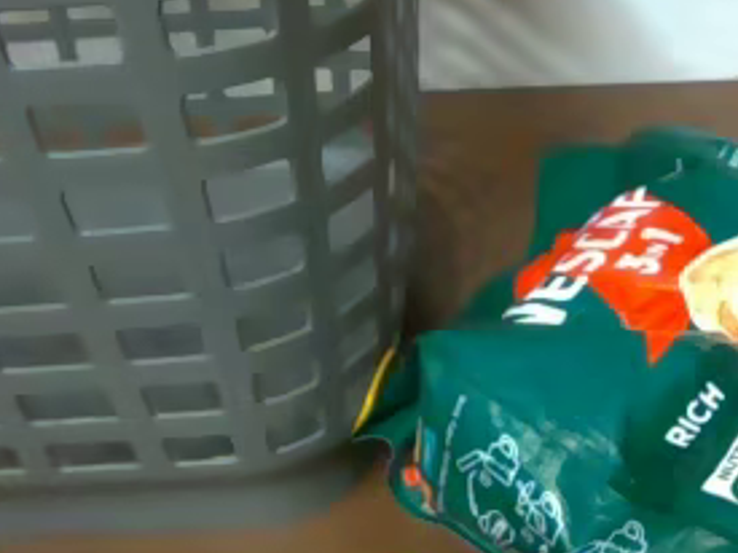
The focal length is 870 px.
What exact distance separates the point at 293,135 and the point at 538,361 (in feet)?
0.344

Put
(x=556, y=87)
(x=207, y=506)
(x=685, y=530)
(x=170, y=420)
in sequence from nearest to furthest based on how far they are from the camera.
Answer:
(x=685, y=530)
(x=170, y=420)
(x=207, y=506)
(x=556, y=87)

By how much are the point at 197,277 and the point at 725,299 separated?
0.546 feet

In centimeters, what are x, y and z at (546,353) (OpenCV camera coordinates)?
(5.5, 2.3, 26.6)

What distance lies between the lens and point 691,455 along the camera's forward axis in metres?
0.232

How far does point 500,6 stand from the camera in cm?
58.4

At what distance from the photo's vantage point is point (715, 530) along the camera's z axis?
0.216 meters

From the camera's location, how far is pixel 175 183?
0.705 ft

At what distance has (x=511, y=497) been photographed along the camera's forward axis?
0.822 feet

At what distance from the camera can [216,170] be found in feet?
0.697

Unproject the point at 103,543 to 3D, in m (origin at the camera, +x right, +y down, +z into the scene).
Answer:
(-0.088, 0.090, 0.319)

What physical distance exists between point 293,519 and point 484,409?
9.2cm

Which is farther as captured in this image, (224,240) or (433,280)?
(433,280)

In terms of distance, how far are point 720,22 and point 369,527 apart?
434 mm

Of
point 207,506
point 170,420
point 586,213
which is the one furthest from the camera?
point 586,213

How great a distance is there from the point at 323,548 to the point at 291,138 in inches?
6.07

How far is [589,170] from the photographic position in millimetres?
382

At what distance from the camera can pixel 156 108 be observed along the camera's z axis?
0.202 meters

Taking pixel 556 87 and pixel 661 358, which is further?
pixel 556 87

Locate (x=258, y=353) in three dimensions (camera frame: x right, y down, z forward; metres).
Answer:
(-0.030, 0.021, 0.259)

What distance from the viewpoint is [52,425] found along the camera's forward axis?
0.919ft

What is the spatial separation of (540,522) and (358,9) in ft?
0.480

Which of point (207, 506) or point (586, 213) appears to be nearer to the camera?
point (207, 506)
